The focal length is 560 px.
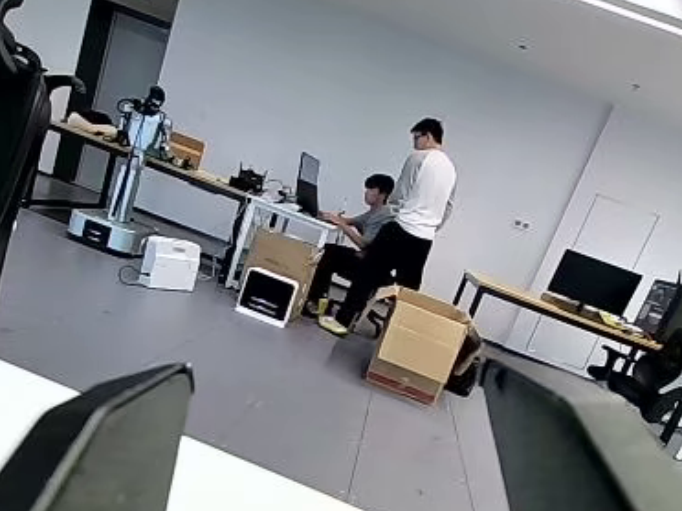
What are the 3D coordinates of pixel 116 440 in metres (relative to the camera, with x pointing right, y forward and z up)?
(-0.029, 0.072, -0.024)

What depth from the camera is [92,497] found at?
65mm

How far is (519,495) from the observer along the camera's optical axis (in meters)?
0.080

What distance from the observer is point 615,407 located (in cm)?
6.8

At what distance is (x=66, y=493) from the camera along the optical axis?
0.197 ft

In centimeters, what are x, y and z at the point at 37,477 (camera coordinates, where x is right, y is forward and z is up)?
(-3.3, 6.0, -2.4)

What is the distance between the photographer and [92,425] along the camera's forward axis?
0.223 feet

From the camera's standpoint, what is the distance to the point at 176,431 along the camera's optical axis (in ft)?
0.311

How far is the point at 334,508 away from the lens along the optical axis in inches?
16.89

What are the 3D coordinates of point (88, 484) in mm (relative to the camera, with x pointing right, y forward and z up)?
(-30, 65, -27)

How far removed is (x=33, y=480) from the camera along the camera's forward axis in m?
0.060

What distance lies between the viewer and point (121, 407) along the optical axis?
7.4 cm
